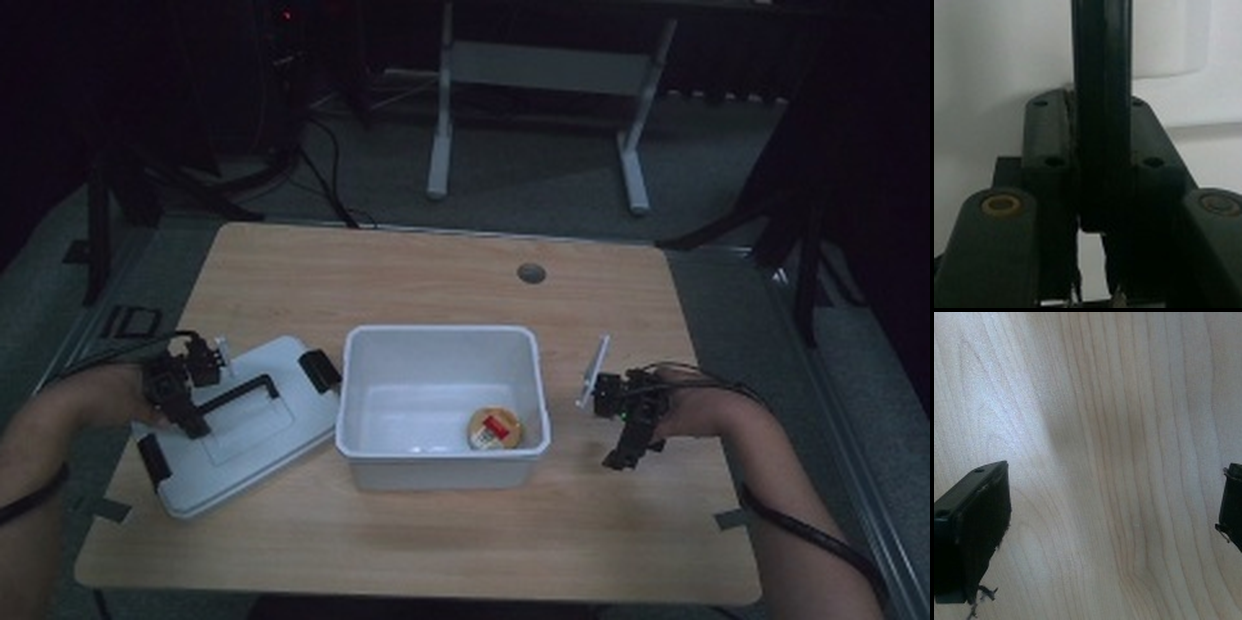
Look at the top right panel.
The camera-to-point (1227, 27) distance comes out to eleven centimetres.
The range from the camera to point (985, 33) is ten centimetres.
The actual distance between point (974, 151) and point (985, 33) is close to three centimetres.
